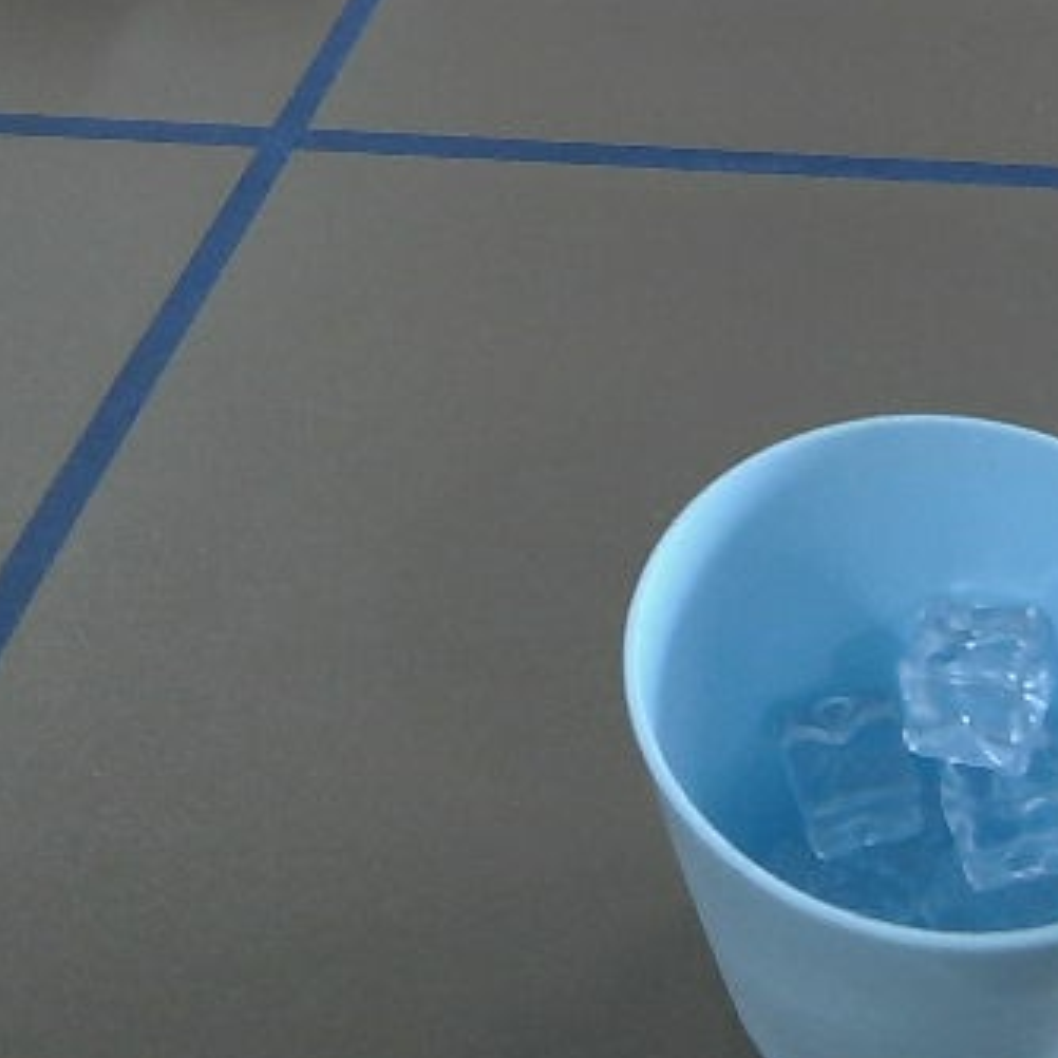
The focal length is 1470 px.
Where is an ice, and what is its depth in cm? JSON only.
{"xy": [983, 669], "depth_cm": 21.2}
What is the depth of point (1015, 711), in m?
0.212
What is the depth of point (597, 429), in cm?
32.7
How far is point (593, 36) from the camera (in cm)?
44.6
